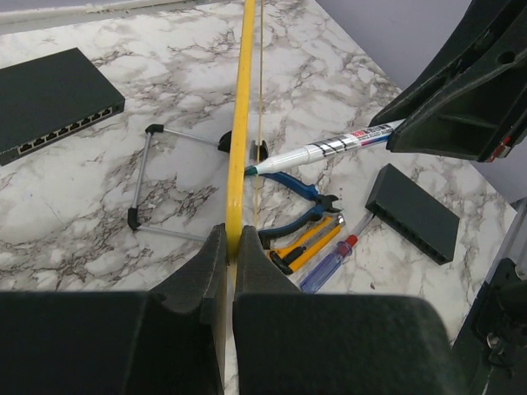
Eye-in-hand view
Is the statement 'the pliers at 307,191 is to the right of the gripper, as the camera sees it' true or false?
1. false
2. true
2.

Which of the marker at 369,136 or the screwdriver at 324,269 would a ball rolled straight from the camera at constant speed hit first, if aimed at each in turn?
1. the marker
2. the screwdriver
1.

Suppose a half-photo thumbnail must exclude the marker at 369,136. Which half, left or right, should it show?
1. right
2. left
2.

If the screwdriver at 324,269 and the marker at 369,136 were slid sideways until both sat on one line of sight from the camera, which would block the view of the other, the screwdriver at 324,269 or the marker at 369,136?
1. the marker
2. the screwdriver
1.

